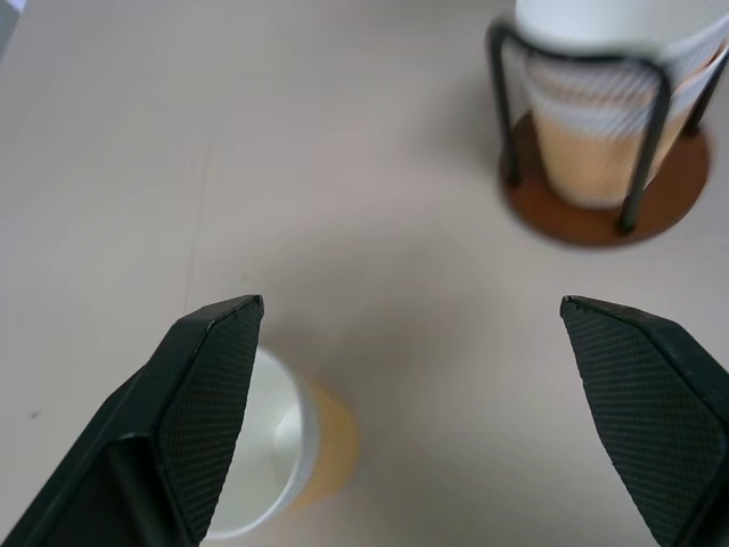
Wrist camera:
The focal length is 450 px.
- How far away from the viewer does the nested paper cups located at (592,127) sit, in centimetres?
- I'd estimate 17.6 cm.
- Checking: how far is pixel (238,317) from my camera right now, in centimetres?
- Maybe 8.8 cm.
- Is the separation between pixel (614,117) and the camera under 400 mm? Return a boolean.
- true
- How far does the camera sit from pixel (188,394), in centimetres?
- Looks like 6.5 cm.
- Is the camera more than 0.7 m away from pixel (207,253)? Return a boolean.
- false
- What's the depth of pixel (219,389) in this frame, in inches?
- The camera is 3.0 in from pixel (219,389).
